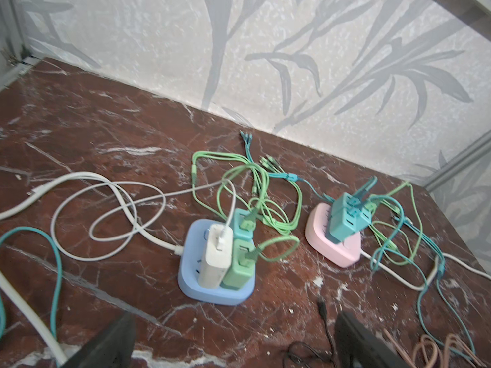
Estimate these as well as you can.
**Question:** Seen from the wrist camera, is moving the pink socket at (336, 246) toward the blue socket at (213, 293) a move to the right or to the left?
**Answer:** left

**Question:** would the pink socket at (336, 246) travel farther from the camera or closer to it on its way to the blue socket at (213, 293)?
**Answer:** closer

